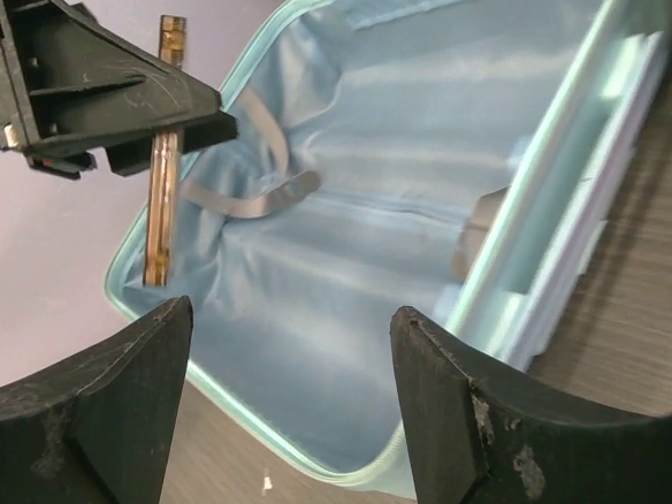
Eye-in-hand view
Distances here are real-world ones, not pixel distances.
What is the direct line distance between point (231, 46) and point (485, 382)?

Point (231, 46) and point (485, 382) are 73.8 centimetres apart.

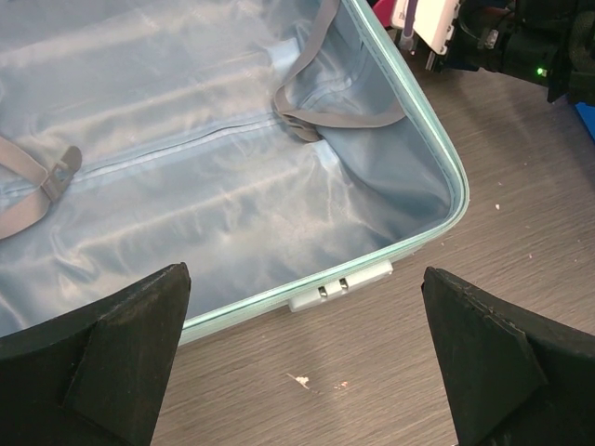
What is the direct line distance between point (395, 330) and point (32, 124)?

Point (395, 330) and point (32, 124) are 42.0 centimetres apart.

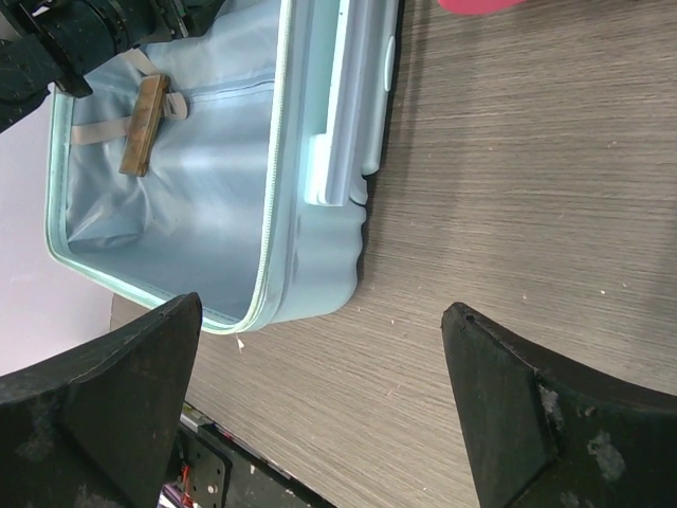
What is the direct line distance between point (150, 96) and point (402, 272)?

Point (150, 96) and point (402, 272) are 41.1 centimetres apart.

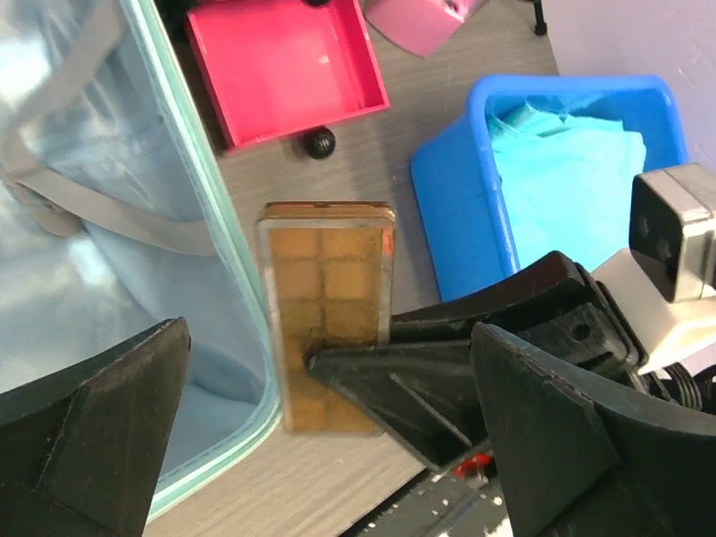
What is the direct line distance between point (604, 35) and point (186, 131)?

Point (604, 35) and point (186, 131) are 64.0 centimetres apart.

